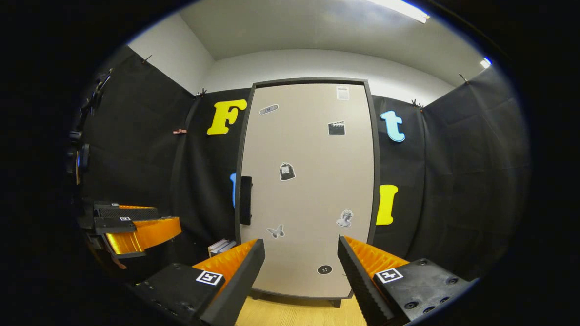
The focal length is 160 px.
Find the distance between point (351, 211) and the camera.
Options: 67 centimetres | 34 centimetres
34 centimetres
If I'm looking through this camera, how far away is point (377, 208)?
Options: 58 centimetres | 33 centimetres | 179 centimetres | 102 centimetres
33 centimetres
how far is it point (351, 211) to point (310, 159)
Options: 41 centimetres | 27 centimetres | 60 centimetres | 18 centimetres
18 centimetres
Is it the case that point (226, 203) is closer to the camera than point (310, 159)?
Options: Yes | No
No
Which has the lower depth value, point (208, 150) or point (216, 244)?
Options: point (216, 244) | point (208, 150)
point (216, 244)
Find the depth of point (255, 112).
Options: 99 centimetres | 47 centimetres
47 centimetres
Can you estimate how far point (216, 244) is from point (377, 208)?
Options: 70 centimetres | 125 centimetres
70 centimetres
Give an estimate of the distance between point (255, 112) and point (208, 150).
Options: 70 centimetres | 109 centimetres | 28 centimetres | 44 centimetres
70 centimetres
